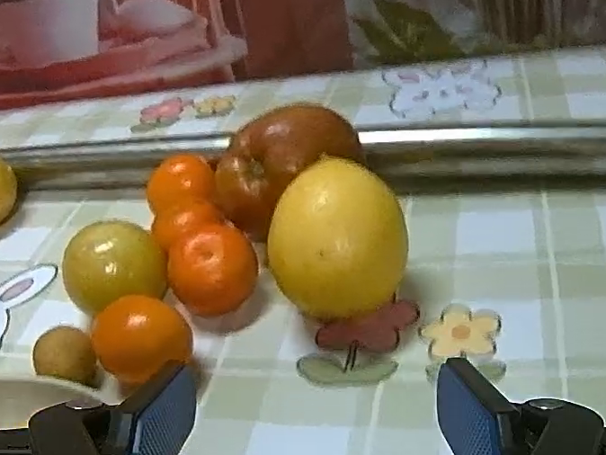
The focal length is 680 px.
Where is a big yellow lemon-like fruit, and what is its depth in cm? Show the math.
Pixel: (339, 229)
Edge pixels: (337, 158), (337, 318)
Size in pixels = 318 - 158 = 160 px
Real size ≈ 6.2 cm
Distance from the camera = focal length · real size / size in pixels = 680 · 6.2 / 160 = 26.4 cm
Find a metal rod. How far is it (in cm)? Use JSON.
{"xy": [589, 152], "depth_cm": 30.4}
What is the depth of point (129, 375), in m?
0.25
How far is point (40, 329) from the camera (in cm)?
30.1
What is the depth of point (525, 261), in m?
0.28
